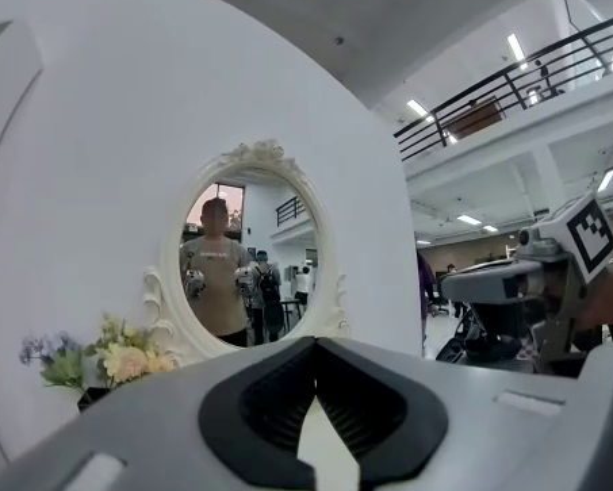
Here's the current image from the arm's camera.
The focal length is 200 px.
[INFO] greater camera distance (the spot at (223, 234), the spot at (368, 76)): the spot at (368, 76)
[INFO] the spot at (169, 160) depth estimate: 0.51 m
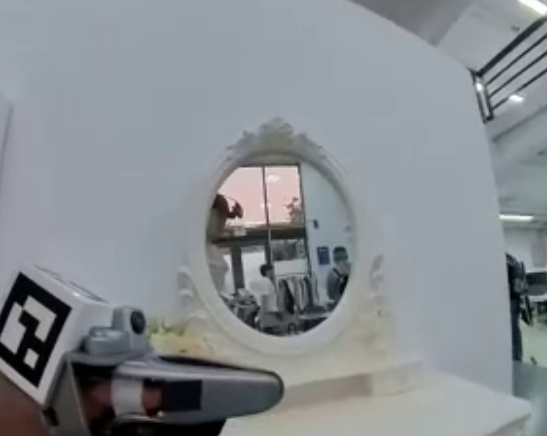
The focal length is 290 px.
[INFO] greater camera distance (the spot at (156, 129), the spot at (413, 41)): the spot at (413, 41)
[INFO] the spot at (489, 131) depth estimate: 3.04 m
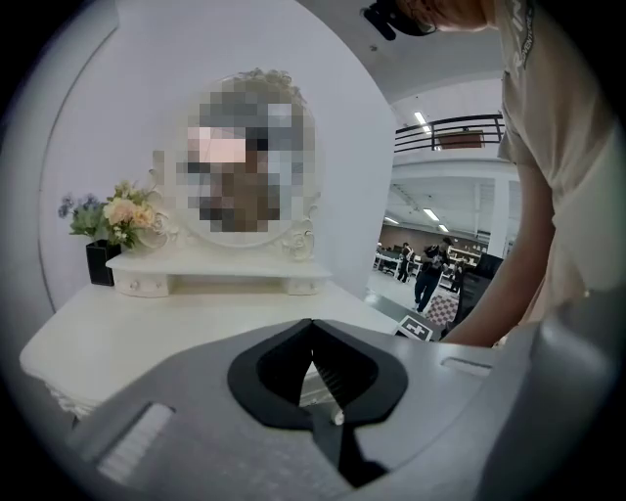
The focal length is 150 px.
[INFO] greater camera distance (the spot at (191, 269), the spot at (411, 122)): the spot at (411, 122)
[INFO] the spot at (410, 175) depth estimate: 2.49 m
